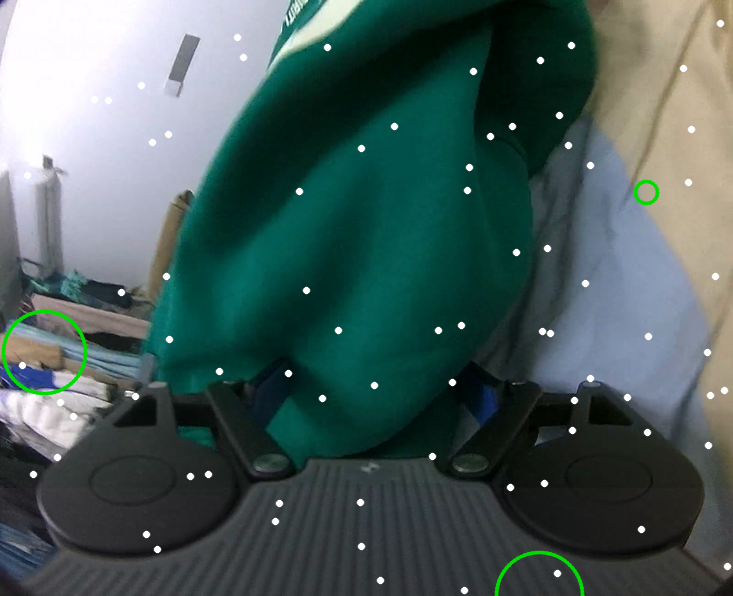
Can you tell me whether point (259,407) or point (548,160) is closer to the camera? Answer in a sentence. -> Point (259,407) sits closer.
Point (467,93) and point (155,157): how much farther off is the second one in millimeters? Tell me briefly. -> Roughly 1498 millimeters.
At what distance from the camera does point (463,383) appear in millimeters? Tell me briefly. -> Looks like 115 millimeters.
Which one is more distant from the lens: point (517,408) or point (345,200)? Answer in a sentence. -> Point (345,200), it's more distant.
